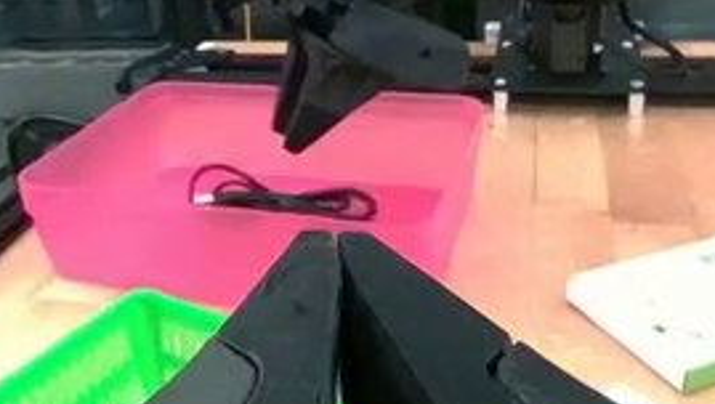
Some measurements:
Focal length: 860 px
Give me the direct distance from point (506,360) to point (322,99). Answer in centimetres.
Approximately 43.6 cm
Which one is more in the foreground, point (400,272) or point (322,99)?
Point (400,272)
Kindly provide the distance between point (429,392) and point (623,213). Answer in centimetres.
Approximately 53.0 cm
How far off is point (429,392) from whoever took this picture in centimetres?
Approximately 6.9 cm
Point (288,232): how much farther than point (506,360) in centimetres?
Approximately 37.8 cm
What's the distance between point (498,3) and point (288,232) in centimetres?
Approximately 66.7 cm
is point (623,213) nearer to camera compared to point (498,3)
Yes
